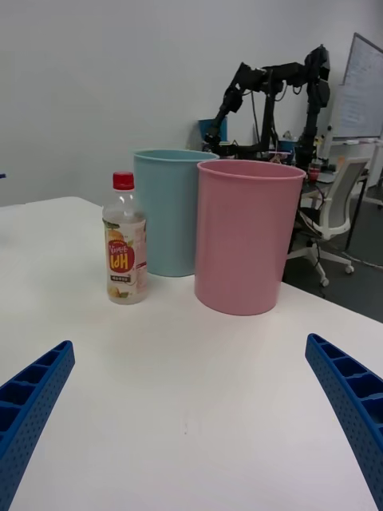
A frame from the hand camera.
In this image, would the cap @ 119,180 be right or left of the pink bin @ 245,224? Left
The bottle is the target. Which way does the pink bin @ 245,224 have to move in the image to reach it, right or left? Left
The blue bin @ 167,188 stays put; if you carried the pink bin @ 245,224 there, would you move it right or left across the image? Left
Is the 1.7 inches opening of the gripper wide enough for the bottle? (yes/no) No
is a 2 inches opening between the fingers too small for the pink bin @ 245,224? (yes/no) Yes
